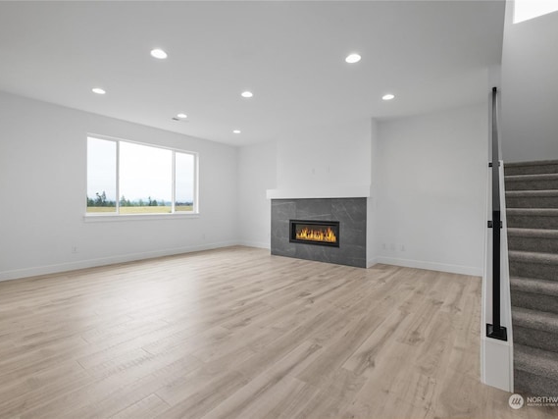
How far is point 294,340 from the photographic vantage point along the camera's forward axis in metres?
2.18

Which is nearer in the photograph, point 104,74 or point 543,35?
point 104,74

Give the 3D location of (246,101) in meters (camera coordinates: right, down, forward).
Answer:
(-0.51, -1.66, 4.19)

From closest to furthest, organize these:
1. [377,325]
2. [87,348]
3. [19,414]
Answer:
[19,414] → [87,348] → [377,325]

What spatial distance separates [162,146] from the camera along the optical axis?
19.1 ft

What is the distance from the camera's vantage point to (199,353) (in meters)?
1.96

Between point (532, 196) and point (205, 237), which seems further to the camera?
point (205, 237)

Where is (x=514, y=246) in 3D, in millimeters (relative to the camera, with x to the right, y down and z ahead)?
(2048, 326, 2478)

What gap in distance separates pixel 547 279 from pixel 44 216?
19.9ft

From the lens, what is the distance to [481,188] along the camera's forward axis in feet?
14.3

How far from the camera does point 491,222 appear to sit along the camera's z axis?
171 cm

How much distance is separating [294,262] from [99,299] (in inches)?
128

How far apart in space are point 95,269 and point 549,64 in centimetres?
789

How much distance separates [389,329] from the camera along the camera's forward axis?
95.8 inches

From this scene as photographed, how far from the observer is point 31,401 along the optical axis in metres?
1.43

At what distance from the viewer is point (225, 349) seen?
2.02 meters

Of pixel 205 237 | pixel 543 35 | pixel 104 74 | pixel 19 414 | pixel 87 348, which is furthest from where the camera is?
pixel 205 237

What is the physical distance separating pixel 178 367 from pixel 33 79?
158 inches

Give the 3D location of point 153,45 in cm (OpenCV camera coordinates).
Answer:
(-126, -164, 268)

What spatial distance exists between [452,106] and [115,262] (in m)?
6.40

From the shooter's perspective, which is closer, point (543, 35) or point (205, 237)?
point (543, 35)

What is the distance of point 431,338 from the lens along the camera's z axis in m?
2.30

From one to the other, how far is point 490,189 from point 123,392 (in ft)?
9.15
